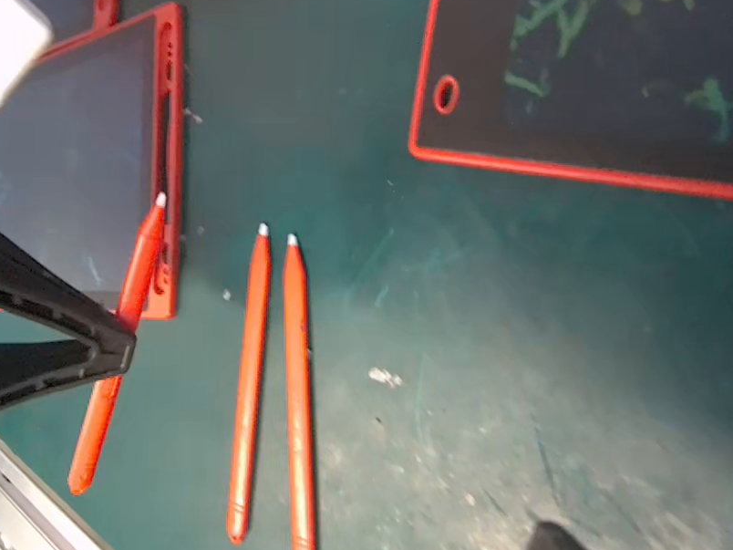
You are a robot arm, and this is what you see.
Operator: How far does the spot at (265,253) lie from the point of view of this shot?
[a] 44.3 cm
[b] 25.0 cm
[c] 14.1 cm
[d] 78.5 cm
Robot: [b]
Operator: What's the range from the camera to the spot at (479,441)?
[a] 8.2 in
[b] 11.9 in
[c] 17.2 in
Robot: [a]
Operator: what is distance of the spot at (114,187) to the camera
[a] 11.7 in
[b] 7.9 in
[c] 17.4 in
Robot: [a]
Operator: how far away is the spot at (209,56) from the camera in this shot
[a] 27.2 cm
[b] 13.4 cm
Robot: [a]
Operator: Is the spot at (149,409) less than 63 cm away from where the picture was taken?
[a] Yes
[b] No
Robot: [a]
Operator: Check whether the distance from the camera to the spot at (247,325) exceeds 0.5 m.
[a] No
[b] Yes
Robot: [a]
